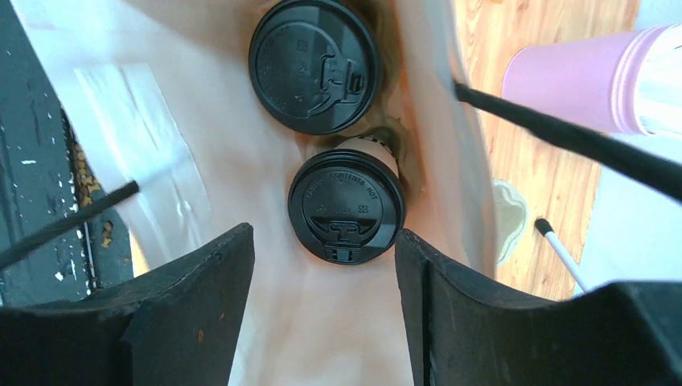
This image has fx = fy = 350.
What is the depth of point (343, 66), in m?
0.20
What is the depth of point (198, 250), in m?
0.11
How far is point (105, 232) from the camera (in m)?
0.33
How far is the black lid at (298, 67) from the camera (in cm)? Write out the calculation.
Actual size: about 7.6 cm
Edges: (249, 67), (380, 67)
Size in pixels = 380 - 249 = 131 px
Depth = focal length * actual size / size in pixels = 350 * 7.6 / 131 = 20.3 cm
